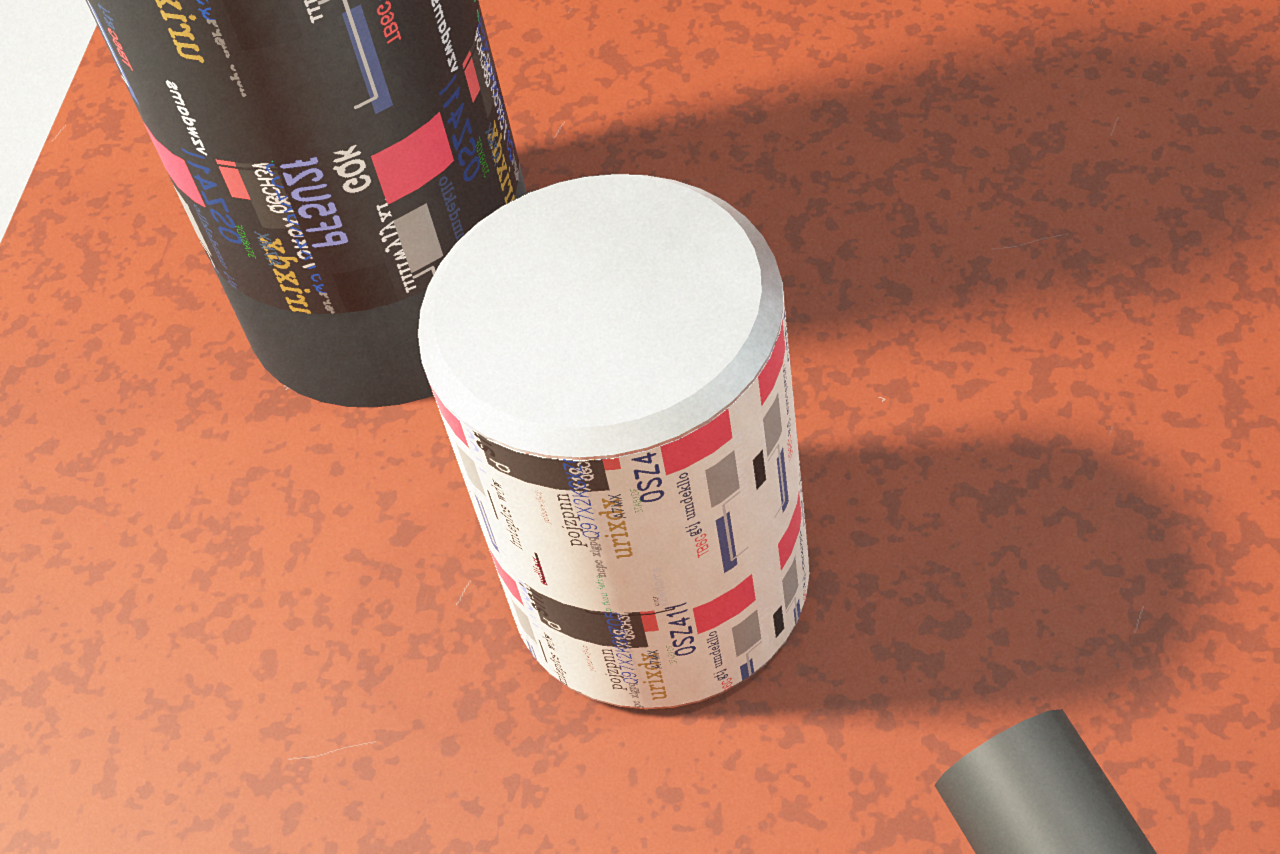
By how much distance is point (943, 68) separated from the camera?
53.8cm

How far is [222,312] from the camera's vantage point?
0.52 metres

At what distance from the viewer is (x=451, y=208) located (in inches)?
17.46

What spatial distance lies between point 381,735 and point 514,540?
81mm

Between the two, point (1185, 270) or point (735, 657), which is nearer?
point (735, 657)

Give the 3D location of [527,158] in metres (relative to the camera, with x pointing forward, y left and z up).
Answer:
(0.537, 0.034, 0.081)

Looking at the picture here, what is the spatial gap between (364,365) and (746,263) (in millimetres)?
152

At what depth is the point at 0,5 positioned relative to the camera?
1864 millimetres

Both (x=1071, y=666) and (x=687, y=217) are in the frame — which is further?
(x=1071, y=666)

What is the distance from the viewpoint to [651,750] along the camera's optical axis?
1.360ft

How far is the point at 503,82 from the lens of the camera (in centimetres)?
55.9

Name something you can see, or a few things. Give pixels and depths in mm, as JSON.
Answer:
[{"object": "can", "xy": [626, 432], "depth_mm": 334}]

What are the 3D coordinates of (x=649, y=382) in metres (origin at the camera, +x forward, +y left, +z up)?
(0.339, -0.002, 0.008)

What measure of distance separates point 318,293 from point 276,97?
6.6 cm

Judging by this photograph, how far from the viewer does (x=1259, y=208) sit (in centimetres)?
48.9

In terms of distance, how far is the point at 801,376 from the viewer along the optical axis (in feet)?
1.56

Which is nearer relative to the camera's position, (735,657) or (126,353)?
(735,657)
